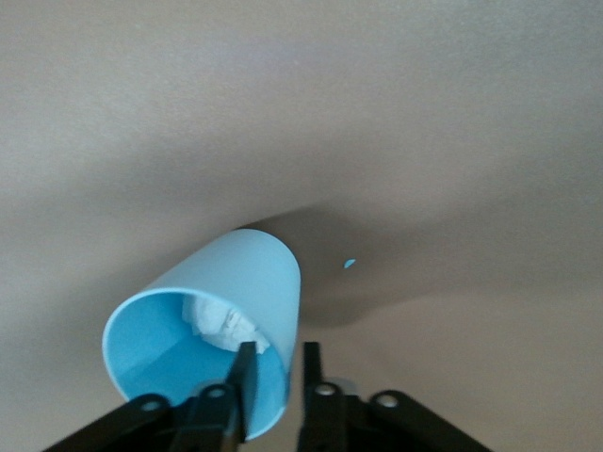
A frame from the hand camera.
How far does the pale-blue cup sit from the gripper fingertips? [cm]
4 centimeters.
